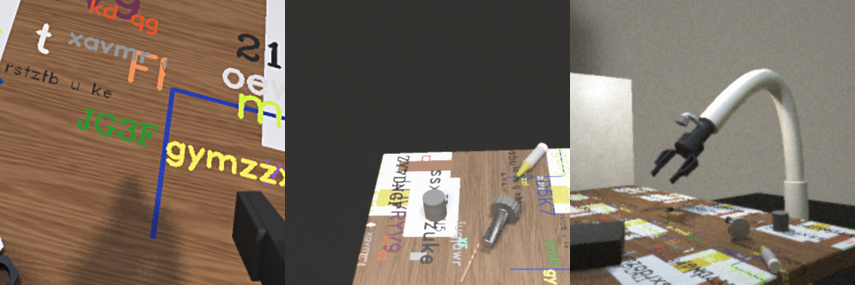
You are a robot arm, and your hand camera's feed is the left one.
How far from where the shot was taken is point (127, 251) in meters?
0.237

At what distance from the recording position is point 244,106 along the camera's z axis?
291 millimetres

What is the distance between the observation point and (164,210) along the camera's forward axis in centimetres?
25.1

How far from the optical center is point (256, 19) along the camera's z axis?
323mm

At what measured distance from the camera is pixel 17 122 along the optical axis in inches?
9.85

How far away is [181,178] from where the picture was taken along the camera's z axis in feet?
0.856

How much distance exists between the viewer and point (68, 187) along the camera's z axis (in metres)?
0.243

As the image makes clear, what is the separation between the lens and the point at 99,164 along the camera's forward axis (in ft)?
0.827
